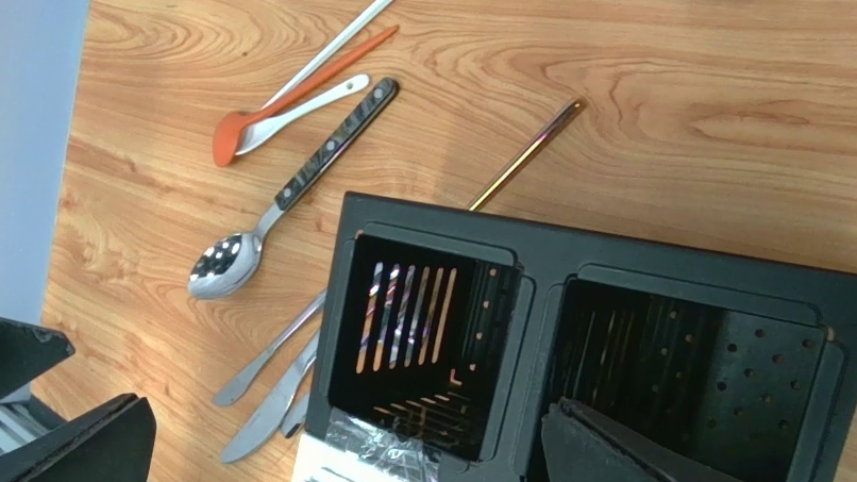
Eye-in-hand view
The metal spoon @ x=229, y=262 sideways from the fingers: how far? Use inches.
left 3.3
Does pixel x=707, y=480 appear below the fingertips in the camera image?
yes
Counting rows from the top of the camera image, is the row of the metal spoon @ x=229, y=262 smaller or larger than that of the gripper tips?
smaller
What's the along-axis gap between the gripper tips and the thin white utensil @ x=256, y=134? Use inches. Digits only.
13.5
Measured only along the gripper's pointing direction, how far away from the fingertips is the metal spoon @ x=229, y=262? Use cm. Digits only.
27.0
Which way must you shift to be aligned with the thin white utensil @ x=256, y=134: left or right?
left
